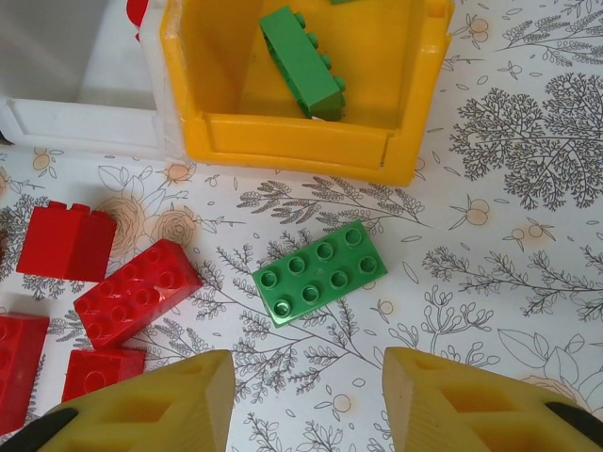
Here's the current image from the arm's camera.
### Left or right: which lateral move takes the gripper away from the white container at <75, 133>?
right

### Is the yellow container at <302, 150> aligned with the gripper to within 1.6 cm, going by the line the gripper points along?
no

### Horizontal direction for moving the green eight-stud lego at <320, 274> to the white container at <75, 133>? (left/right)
left

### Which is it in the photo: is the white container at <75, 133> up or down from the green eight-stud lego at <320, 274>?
up

